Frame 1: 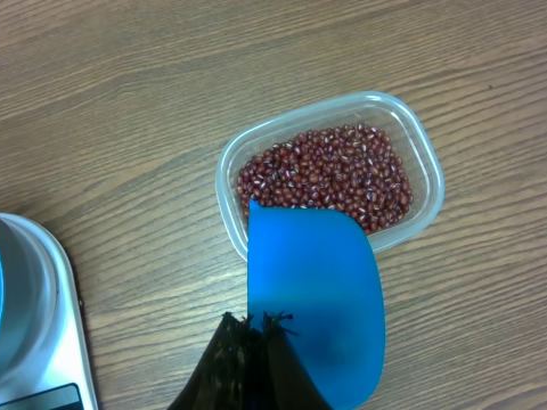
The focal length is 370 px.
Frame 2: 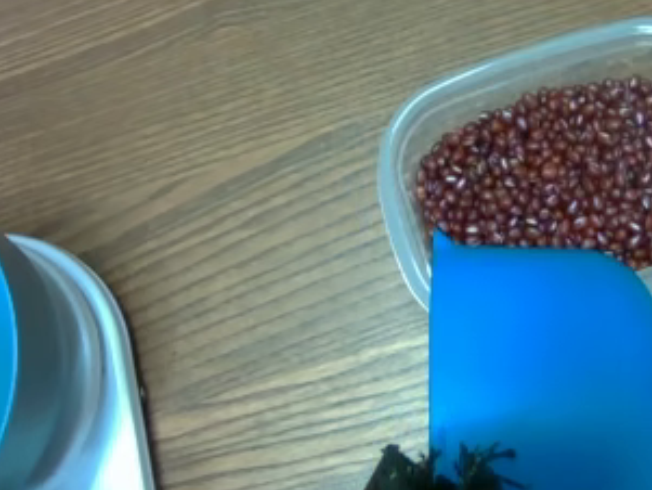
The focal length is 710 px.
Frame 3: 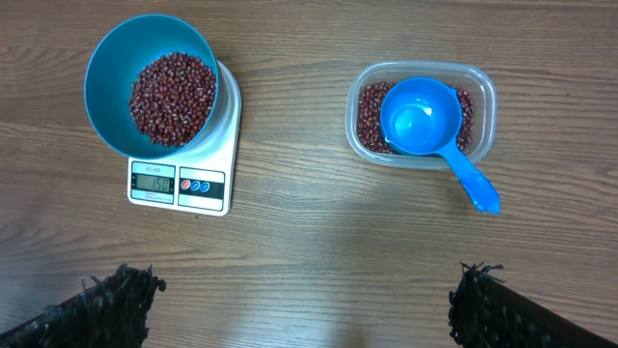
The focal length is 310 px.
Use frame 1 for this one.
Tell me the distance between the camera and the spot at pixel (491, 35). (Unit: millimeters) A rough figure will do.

374 mm

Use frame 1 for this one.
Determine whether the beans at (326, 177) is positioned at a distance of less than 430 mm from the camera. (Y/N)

Y

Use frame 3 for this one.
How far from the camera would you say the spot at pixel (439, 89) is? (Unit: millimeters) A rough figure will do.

352 mm

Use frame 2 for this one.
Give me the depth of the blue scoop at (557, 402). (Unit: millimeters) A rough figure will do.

99 mm

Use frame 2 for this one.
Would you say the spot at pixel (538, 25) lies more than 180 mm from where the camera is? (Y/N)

Y

